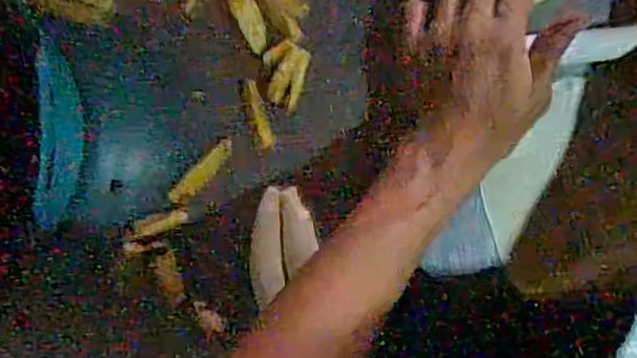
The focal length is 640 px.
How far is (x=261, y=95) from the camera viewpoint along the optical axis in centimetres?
46.5

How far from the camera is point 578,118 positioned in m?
0.446

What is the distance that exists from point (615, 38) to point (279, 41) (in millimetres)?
232

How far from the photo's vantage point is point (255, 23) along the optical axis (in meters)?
0.461

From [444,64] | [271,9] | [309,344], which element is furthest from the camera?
[271,9]

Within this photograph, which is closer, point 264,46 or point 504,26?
point 504,26

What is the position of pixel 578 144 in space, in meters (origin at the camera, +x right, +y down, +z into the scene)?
(0.181, -0.024, 0.449)

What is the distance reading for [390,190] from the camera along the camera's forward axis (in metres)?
0.426

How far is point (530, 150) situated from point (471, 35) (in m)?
0.098

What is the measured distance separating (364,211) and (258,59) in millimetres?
136

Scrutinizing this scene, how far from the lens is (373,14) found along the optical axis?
17.49 inches

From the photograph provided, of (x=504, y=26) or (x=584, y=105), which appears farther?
(x=584, y=105)

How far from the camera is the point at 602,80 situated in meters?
0.441

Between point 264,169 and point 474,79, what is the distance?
0.527 feet

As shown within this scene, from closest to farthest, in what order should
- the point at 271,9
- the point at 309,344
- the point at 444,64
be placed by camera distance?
the point at 309,344 → the point at 444,64 → the point at 271,9

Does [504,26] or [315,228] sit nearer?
[504,26]

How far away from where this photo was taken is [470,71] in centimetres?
40.8

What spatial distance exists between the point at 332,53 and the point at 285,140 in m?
0.072

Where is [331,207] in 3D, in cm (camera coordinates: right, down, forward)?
(0.9, 2.0, 44.5)

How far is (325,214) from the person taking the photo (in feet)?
1.463

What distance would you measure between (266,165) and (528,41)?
7.76 inches

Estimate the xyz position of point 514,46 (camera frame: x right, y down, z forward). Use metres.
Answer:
(0.124, -0.084, 0.403)

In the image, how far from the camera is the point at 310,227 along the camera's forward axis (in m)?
0.451
